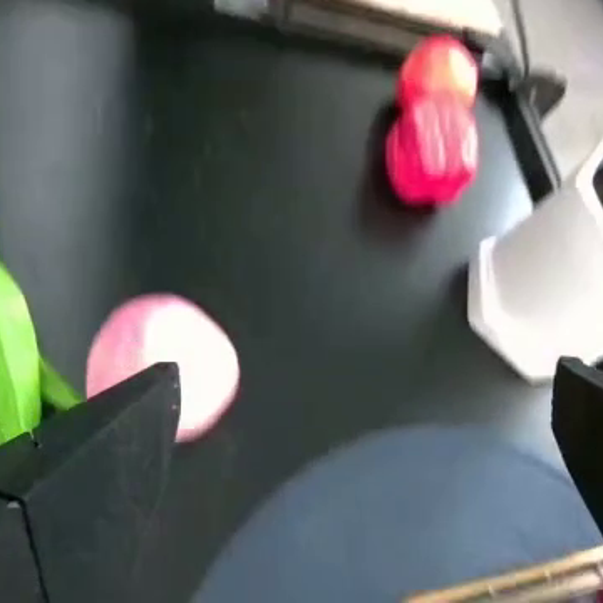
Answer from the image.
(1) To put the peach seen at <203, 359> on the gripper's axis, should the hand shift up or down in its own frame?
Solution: down
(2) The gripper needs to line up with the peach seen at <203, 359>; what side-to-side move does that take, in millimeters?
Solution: left: 71
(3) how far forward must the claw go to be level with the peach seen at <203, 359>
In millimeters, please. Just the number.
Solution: 147
